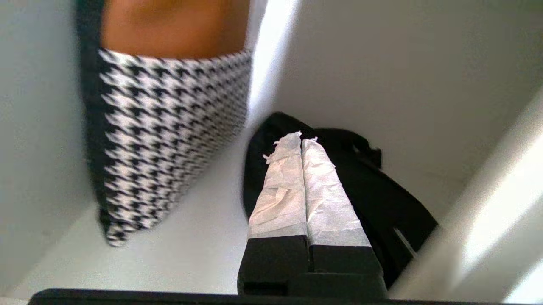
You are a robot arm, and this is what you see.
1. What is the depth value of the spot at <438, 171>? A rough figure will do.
68 centimetres
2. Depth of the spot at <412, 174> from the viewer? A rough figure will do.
69 centimetres
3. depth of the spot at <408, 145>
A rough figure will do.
66 centimetres
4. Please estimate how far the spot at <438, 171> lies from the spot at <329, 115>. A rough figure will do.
32 centimetres
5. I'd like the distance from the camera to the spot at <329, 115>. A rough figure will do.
62 centimetres
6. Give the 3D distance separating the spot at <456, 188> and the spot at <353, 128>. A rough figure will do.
32 centimetres
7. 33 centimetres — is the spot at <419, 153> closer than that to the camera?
no
